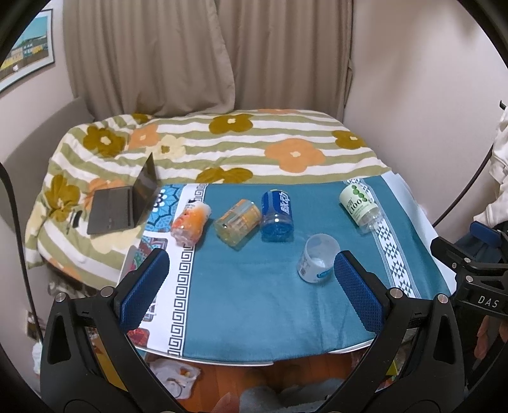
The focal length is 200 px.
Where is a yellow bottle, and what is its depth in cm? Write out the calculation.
Location: (238, 222)
Edges: (220, 239), (256, 206)
Size in pixels = sqrt((256 - 220)^2 + (239 - 206)^2) = 49 px
Actual size ≈ 9.5 cm
Distance from the camera = focal length * actual size / size in pixels = 200 * 9.5 / 49 = 38.8 cm
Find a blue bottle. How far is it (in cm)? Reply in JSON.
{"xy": [277, 211], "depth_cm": 36.0}
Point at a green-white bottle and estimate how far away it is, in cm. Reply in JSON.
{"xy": [359, 205], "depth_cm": 38.1}
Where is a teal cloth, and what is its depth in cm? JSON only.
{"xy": [254, 302], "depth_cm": 29.7}
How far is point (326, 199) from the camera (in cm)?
46.7
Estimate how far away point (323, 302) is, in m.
0.289
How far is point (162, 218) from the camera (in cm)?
42.4
